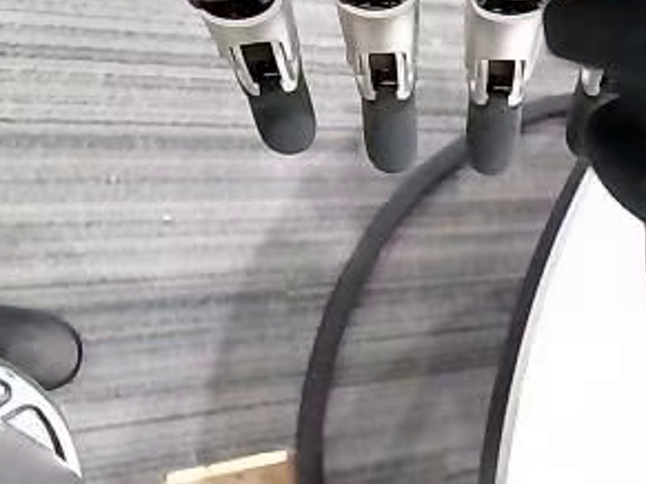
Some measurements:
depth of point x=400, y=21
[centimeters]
Approximately 15.6 centimeters.
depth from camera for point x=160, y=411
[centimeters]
Approximately 60.0 centimeters.
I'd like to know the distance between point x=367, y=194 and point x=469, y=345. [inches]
Approximately 7.6 inches.
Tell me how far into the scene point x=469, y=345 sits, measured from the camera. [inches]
Approximately 27.6 inches.
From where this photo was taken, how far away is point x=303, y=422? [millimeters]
Approximately 632 millimeters.
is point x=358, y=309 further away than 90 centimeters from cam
No.
